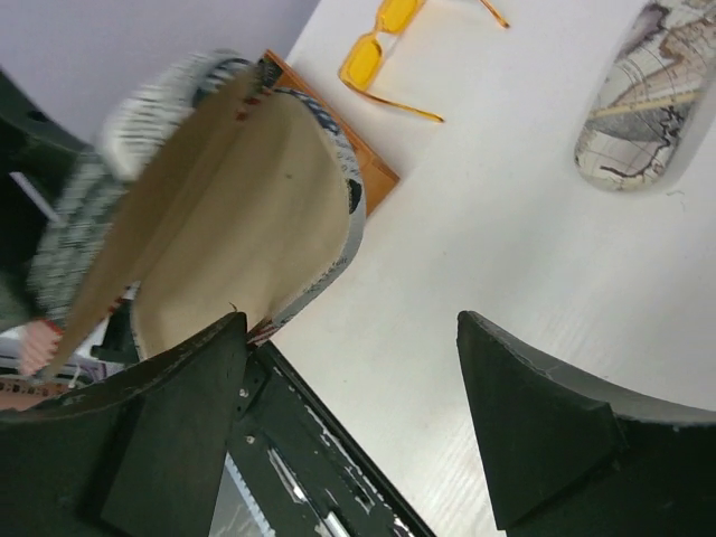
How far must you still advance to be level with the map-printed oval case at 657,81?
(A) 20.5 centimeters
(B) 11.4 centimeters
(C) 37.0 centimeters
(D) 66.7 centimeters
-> (A)
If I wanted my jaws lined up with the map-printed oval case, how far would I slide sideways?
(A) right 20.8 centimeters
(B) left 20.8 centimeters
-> (A)
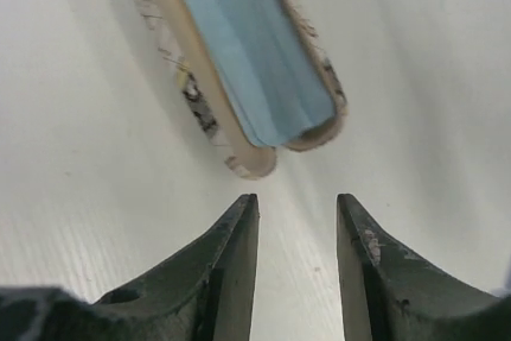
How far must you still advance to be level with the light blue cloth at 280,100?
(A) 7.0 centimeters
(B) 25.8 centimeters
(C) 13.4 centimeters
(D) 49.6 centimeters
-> (C)
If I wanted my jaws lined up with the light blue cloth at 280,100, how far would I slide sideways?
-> left 1.1 centimeters
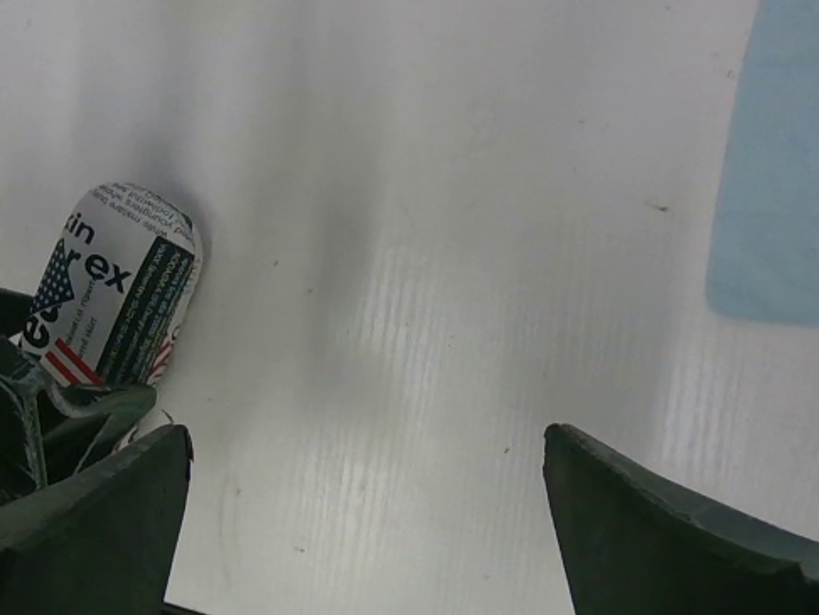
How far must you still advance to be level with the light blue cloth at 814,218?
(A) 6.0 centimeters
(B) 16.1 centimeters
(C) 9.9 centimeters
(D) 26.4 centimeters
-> (C)
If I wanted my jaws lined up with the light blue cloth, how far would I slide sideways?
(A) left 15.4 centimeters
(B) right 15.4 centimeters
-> (B)
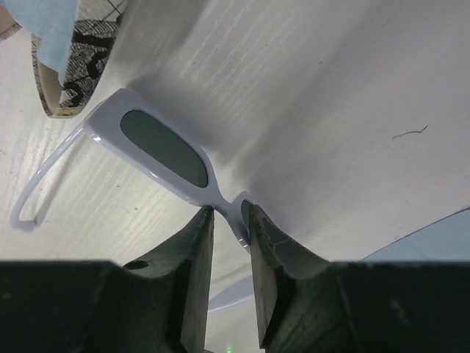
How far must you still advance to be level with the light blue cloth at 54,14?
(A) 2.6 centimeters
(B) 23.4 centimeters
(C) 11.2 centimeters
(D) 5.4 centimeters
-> (A)
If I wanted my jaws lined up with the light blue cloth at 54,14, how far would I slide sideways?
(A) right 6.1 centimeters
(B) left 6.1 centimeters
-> (B)
